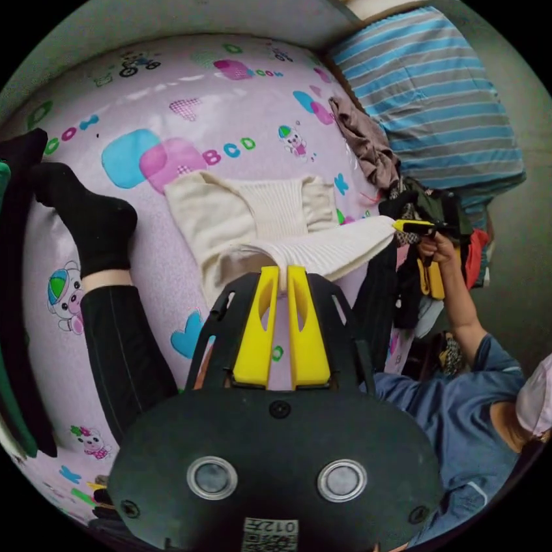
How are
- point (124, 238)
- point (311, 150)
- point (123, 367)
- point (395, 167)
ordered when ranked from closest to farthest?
point (123, 367)
point (124, 238)
point (311, 150)
point (395, 167)

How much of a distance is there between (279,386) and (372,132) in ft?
3.971

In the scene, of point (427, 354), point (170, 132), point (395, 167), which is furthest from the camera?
point (427, 354)

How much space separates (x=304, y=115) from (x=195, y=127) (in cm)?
43.1

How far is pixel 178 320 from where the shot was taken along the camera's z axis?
313 mm

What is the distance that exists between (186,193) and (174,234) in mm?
79

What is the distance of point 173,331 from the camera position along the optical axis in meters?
0.305

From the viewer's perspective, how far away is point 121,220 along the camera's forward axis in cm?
21.1

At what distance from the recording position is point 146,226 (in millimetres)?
277

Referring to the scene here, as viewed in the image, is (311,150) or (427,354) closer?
(311,150)

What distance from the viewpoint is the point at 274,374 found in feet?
1.386

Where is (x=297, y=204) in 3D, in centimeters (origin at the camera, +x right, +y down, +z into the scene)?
(5.6, -18.6, 45.0)

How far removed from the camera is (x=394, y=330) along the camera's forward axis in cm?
88.8

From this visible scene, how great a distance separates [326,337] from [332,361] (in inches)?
0.46

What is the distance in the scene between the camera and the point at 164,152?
28.1 cm

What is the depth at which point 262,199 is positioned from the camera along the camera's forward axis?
0.394m

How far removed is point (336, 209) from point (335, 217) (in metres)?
0.047

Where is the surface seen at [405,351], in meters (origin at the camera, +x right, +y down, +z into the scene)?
(0.944, 0.557, 1.064)

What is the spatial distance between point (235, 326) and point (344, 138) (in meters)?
0.919

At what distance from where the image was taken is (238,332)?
78 mm

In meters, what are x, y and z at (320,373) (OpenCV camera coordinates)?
(0.017, 0.038, 0.064)

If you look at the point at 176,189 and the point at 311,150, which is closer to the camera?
the point at 176,189
